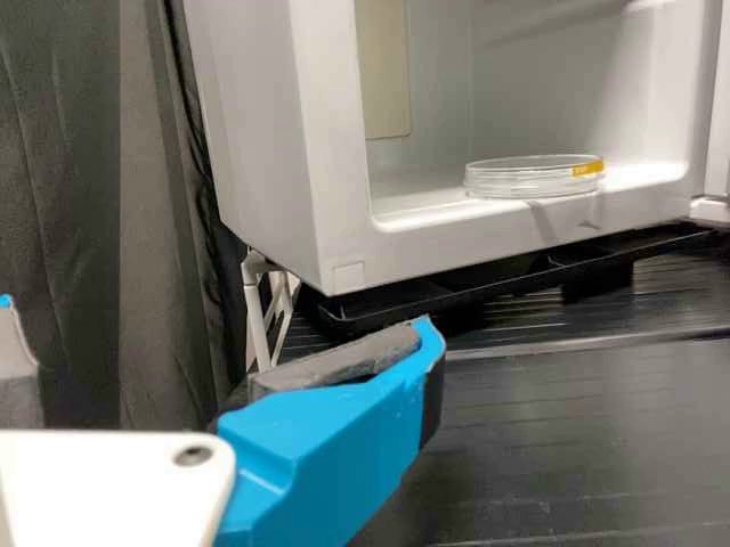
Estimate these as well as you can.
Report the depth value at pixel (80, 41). 78.2 cm
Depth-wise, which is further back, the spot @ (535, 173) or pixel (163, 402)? Pixel (163, 402)
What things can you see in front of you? An open white compartment, a round clear dish, a dark curtain, a black surface, a white rack and a gripper finger
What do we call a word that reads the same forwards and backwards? A word that reads the same in both directions is called a palindrome.
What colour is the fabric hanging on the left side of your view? Dark grey
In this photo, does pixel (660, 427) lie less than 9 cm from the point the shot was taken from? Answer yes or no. No
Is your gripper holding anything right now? No, it's empty.
